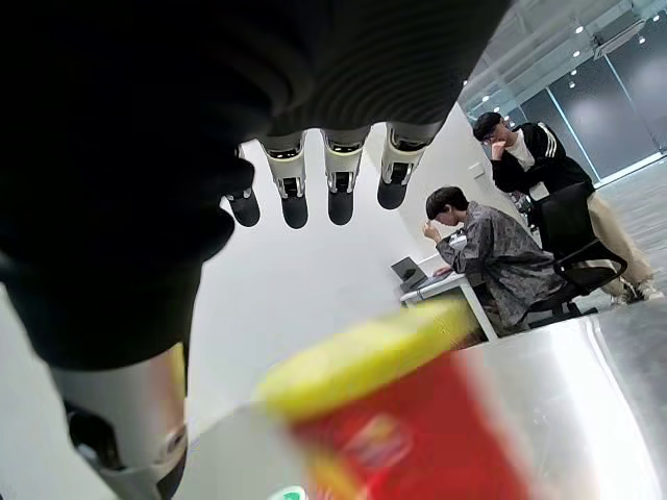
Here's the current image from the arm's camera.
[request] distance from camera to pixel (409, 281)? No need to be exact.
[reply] 83 inches
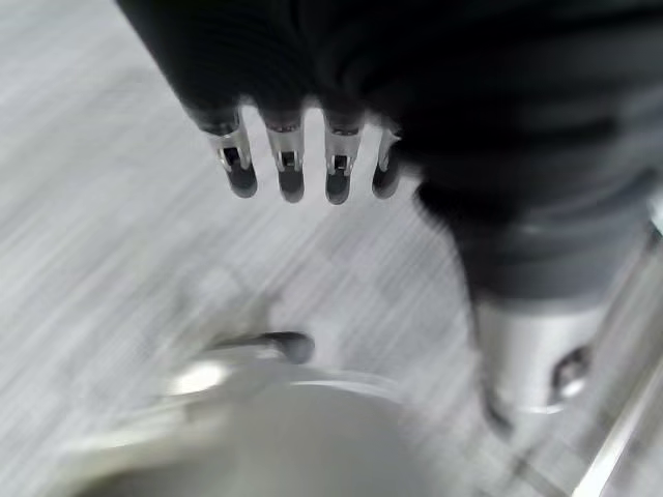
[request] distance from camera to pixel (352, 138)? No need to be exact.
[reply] 6 inches
